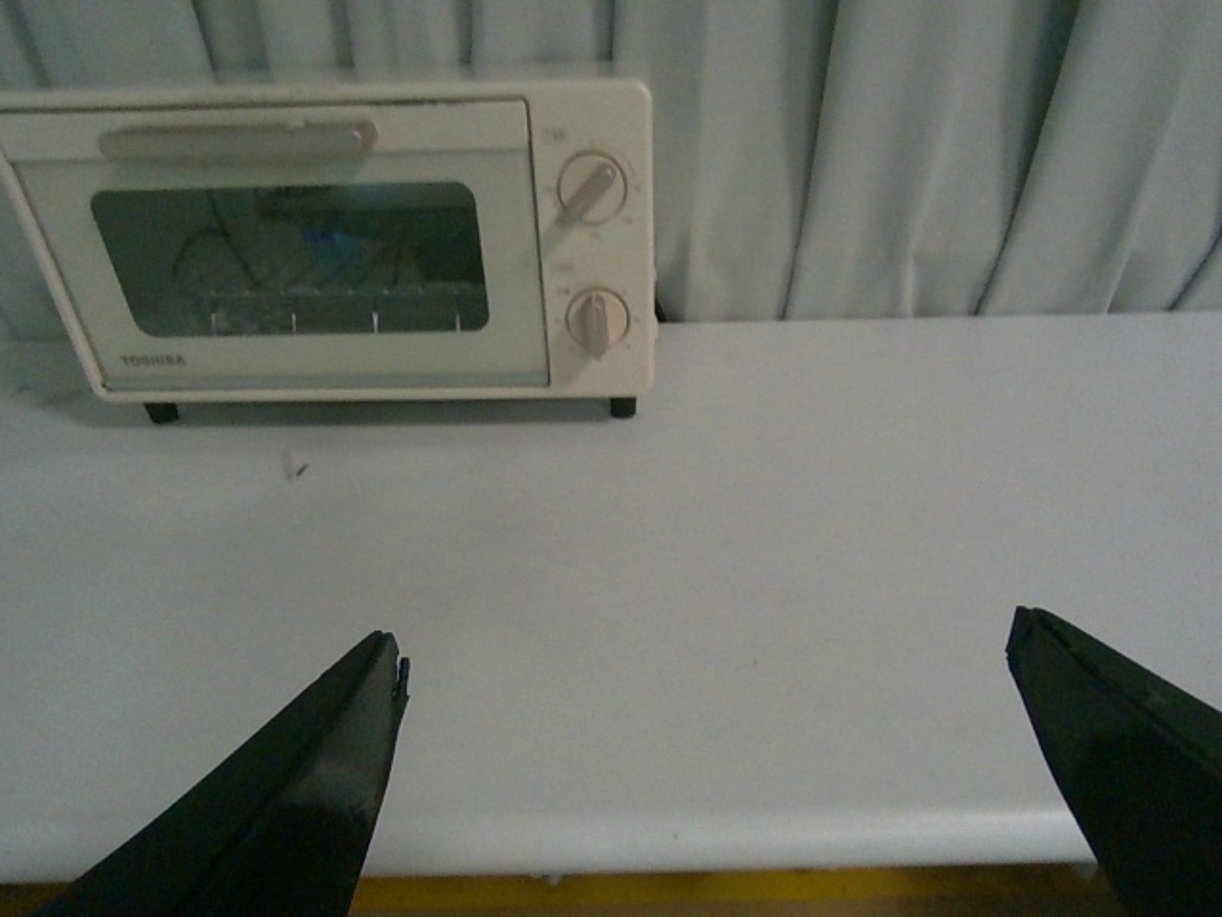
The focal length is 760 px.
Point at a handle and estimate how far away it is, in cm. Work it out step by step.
Pixel: (277, 142)
Endpoints: (100, 146), (375, 139)
Apparent span = √((375 - 100)² + (146 - 139)²) = 275 px
Actual span ≈ 15.4 cm
Depth = focal length × actual span / apparent span = 760 × 15.4 / 275 = 42.6 cm
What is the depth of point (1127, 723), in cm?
7.9
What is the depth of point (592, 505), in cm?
45.4
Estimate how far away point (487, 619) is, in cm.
38.1
